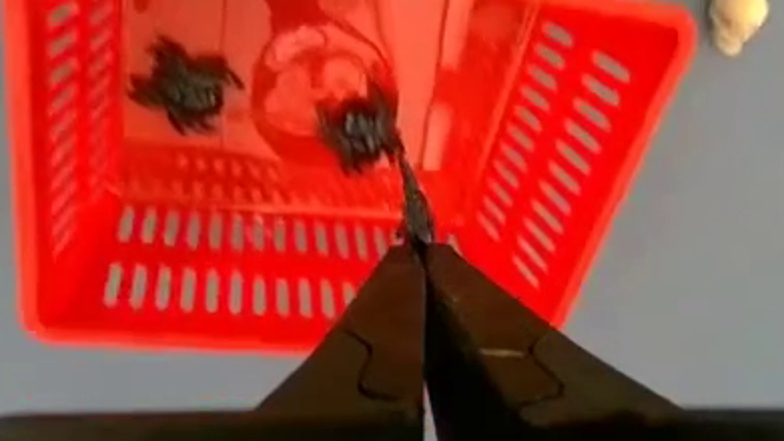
To set a sponge in the same half of the image as the part of the red basket seen at (203, 241), should the robot put it in the left or right half?
Options: left | right
left
The red basket seen at (203, 241) would vanish from the frame earliest under a pan in which direction, left or right?
Options: left | right
right
For someone behind the camera facing the same way, is the tan skull on their right-hand side?
Options: no | yes
yes
